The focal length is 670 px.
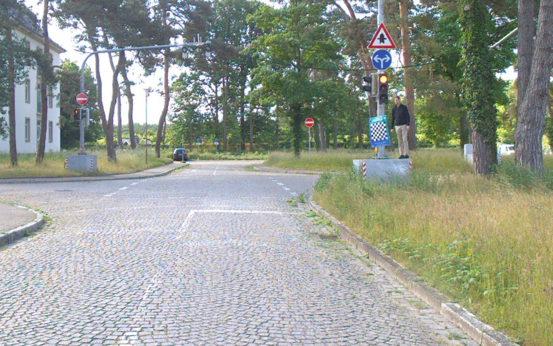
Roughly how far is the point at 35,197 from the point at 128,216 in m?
8.24

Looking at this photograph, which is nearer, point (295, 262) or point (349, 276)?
point (349, 276)

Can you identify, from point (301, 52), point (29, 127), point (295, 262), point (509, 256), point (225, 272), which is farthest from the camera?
point (29, 127)

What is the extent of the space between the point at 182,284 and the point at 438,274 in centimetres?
294

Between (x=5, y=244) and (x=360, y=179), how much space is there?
387 inches

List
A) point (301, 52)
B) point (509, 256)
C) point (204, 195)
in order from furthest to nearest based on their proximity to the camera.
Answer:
point (301, 52) > point (204, 195) > point (509, 256)

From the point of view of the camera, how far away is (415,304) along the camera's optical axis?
290 inches

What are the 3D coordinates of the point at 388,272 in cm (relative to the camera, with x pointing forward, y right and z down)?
(913, 149, 126)

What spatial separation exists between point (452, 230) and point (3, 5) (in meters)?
31.8

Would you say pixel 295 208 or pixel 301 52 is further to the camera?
pixel 301 52

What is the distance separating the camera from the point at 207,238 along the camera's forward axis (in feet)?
37.8

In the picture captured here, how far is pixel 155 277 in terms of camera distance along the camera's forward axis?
7.89 meters

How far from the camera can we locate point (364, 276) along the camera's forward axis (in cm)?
871

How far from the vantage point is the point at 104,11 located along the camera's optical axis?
4011 cm

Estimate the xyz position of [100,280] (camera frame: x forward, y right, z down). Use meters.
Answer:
(7.78, -2.04, 1.19)

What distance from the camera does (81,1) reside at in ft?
127

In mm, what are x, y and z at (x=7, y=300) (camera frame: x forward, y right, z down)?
(6919, -2792, 1266)

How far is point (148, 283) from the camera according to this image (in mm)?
7590

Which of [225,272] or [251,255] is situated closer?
[225,272]

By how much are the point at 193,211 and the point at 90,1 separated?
26.2 meters

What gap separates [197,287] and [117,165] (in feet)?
117

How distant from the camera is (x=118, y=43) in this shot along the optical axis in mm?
38408

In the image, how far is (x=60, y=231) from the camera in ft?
43.2
